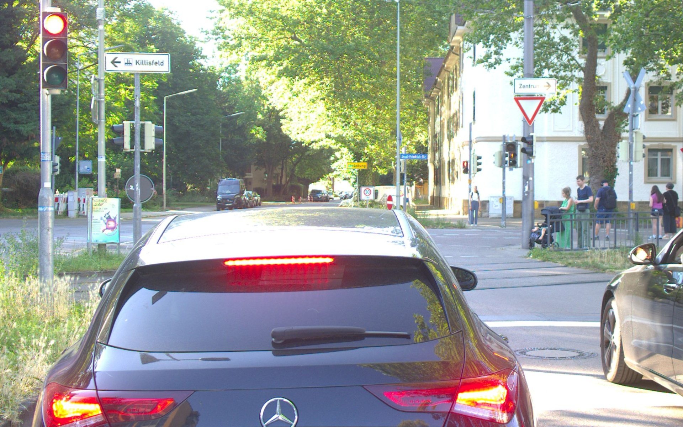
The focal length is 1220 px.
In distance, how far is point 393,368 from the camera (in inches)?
147

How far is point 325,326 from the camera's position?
388 centimetres

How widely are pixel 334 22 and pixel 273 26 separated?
335 cm

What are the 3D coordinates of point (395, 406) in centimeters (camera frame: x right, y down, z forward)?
(17, 59, 367)

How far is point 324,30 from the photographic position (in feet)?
201

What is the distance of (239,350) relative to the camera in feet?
12.4

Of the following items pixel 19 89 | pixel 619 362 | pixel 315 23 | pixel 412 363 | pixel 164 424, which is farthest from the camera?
pixel 315 23

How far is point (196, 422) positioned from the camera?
3.62 m

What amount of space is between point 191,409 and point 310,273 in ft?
2.20

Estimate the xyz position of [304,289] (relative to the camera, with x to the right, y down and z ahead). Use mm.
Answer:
(-116, 263, 4031)

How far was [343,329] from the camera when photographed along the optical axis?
3.90m

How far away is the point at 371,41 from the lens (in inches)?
2444

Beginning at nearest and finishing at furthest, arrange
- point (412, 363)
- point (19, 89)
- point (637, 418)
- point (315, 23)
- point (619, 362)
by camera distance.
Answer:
point (412, 363) < point (637, 418) < point (619, 362) < point (19, 89) < point (315, 23)

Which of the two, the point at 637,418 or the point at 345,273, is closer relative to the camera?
the point at 345,273

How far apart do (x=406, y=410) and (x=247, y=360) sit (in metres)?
0.50

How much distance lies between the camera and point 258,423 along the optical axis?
3.50m

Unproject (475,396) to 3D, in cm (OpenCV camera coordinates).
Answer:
(41, 57, 371)

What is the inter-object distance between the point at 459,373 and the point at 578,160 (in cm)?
5552

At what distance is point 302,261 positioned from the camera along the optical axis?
4.14 meters

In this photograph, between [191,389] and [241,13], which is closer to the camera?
[191,389]

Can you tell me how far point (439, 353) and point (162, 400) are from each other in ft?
2.93

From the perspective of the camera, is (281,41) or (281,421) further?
(281,41)

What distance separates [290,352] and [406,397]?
0.39 metres
